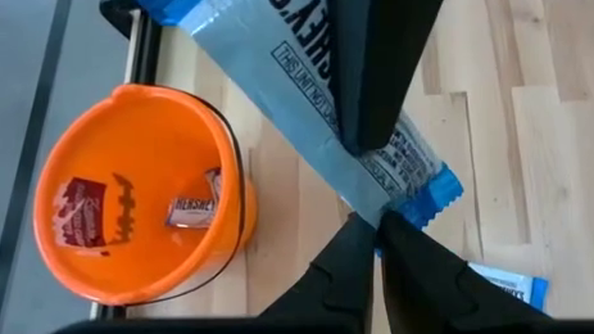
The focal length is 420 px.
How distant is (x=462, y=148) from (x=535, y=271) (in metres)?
0.130

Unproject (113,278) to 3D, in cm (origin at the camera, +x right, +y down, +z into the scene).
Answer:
(-14.3, 8.7, 34.4)

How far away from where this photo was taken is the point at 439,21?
436 mm

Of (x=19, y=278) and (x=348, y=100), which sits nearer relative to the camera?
(x=348, y=100)

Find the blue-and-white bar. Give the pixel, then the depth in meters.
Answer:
[312, 66], 0.088 meters

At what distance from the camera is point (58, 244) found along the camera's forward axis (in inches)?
13.55

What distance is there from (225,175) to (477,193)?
0.235 meters

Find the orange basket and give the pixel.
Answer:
[137,212]

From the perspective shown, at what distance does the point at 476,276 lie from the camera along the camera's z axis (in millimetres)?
69

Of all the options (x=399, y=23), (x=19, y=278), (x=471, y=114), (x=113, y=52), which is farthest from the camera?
(x=113, y=52)

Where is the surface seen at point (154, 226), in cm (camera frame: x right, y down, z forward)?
(-14.3, 6.0, 44.0)

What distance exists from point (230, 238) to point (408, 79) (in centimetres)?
26.2

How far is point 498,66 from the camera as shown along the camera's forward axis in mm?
405

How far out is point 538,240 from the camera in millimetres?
355

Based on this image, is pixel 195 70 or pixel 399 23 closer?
pixel 399 23

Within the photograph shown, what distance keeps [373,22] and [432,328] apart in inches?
2.13

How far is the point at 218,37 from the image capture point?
0.267 feet

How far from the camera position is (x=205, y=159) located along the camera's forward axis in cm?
43.6

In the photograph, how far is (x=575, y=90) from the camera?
377mm
